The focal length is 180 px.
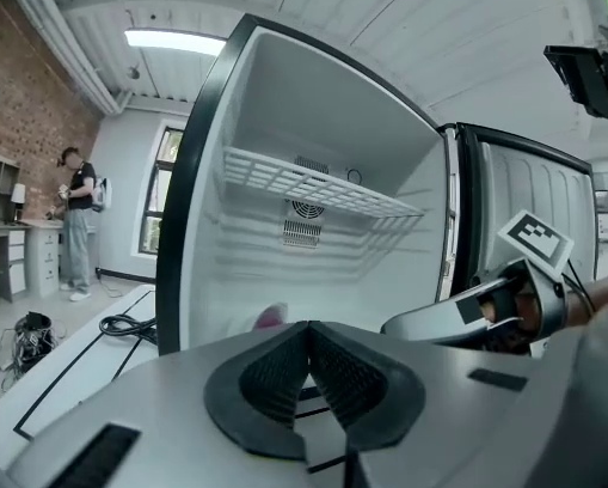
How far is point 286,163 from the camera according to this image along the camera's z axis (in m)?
0.197

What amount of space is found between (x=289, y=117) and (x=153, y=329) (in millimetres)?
466

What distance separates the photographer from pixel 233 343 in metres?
0.081

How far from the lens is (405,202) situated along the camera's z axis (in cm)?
36.1

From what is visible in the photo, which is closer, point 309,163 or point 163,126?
point 309,163

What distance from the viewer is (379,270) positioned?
0.414m

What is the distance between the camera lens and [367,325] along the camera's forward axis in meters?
0.382

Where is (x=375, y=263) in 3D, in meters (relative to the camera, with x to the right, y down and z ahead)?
(0.175, 0.049, 0.425)

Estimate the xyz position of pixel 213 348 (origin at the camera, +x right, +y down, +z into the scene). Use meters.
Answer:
(-0.043, 0.050, 0.074)

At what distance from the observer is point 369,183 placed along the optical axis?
1.486 feet

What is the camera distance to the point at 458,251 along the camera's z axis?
0.839 ft

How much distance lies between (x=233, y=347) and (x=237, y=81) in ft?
0.728

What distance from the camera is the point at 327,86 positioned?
0.213 metres

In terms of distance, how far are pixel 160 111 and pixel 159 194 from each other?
1406 mm

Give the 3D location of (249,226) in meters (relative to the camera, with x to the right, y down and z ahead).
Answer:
(-0.111, -0.035, 0.355)

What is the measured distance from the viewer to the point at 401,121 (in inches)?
10.18

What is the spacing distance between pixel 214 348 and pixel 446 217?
0.378 m

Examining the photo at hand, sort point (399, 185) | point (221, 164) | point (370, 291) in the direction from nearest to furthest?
1. point (221, 164)
2. point (399, 185)
3. point (370, 291)

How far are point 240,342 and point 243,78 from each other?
0.251 m

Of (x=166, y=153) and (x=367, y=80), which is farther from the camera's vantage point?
(x=166, y=153)

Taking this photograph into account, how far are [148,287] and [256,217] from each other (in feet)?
1.560

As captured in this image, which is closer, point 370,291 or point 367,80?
point 367,80

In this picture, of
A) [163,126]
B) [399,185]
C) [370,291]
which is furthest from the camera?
[163,126]
